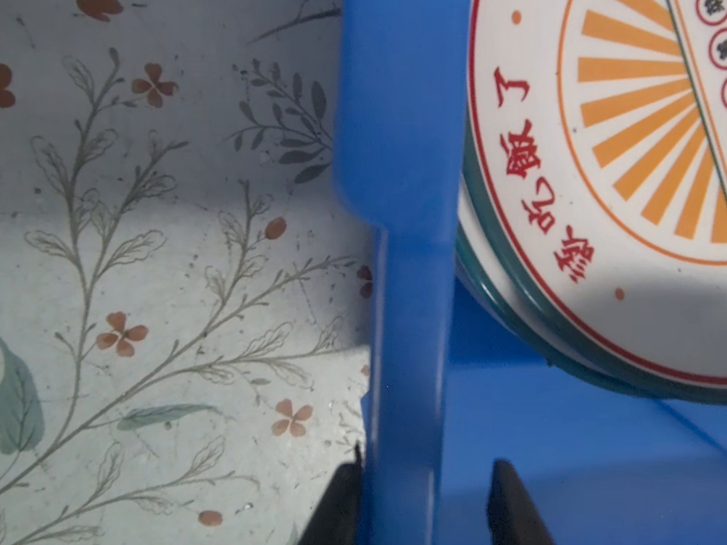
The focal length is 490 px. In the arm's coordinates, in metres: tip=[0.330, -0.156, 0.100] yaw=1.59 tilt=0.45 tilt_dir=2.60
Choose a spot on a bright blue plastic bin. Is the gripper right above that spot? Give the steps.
Bright blue plastic bin: at (709, 511)
Where the gripper would land: (418, 494)
Offset right in the image ~ 0.075 m
Offset up in the image ~ -0.020 m
Image right, in the arm's axes = (cos(yaw), sin(yaw)) = (cos(1.59), sin(1.59)) = (-0.019, 1.000)
Image up, in the arm's axes = (-sin(yaw), cos(yaw)) = (-1.000, -0.019)
Move = offset right * image right + offset up * image up = 0.075 * (-0.019, 1.000) + (-0.020) * (-1.000, -0.019) = (0.019, 0.075) m
Goal = tip + move = (0.330, -0.156) + (0.019, 0.075) = (0.349, -0.081) m
Distance to move = sqrt(0.019**2 + 0.075**2) = 0.077 m
Lined up (within 0.02 m)? 0.077 >= 0.02, so no
